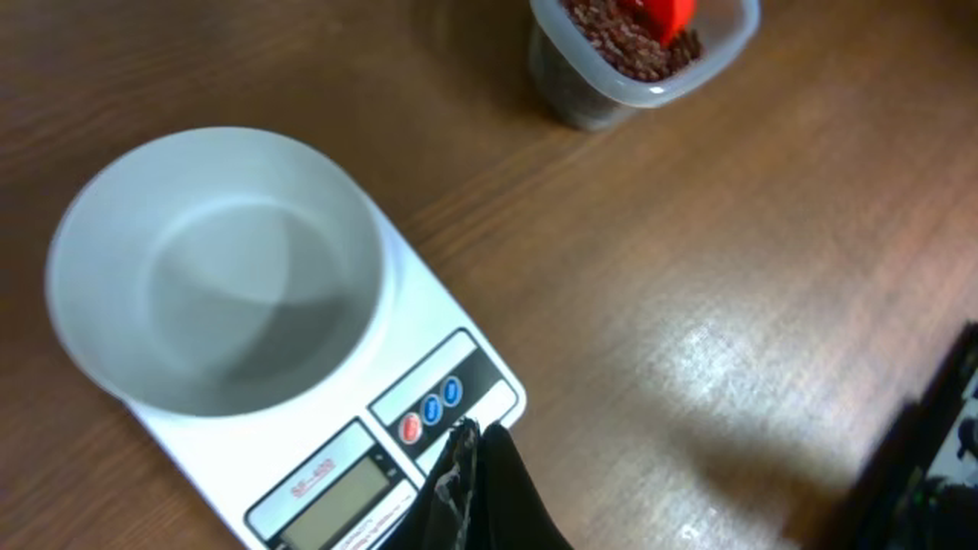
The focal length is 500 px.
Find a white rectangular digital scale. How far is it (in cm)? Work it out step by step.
Location: (307, 471)
Endpoints: (213, 507), (458, 305)
Apparent size = √((458 − 213)² + (507 − 305)²) = 318 px
Physical size ≈ 15.2 cm
Depth = focal length × physical size / apparent size = 500 × 15.2 / 318 = 23.9 cm
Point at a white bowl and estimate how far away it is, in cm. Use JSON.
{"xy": [219, 274], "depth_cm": 23.4}
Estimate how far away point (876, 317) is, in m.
0.401
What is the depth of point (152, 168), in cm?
20.5
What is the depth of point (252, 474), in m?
0.233
